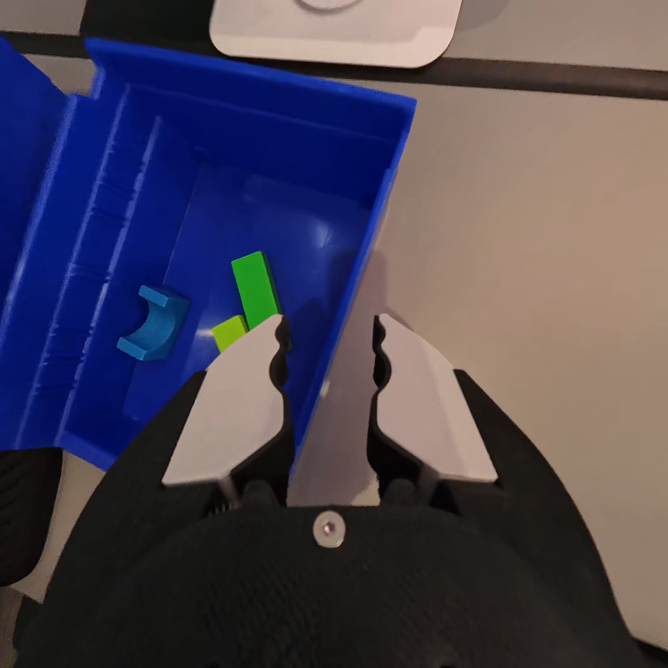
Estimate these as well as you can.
Query: Which one is closer up, the spot at (x=633, y=532) or the spot at (x=54, y=1)?
a) the spot at (x=633, y=532) b) the spot at (x=54, y=1)
Result: a
Query: Would you say the spot at (x=257, y=232) or the spot at (x=178, y=88) is farther from the camera?
a) the spot at (x=257, y=232) b) the spot at (x=178, y=88)
Result: a
Query: closer to camera: the spot at (x=25, y=114) or the spot at (x=380, y=349)?
a) the spot at (x=25, y=114) b) the spot at (x=380, y=349)
Result: b
Query: Report the depth value at the spot at (x=41, y=112).
a) 24.1 centimeters b) 36.0 centimeters
Result: a
Query: Tell me how far it is between the spot at (x=257, y=232) and the spot at (x=380, y=349).
a) 50.9 centimeters b) 32.2 centimeters c) 20.4 centimeters
Result: c
Query: how far apart the spot at (x=54, y=1) and the spot at (x=178, y=88)
a) 51.2 centimeters b) 32.1 centimeters c) 20.1 centimeters d) 12.6 centimeters
Result: b
Query: In three-dimensional space, how far apart are the spot at (x=25, y=114) and the spot at (x=41, y=112)?
Result: 1.3 centimeters
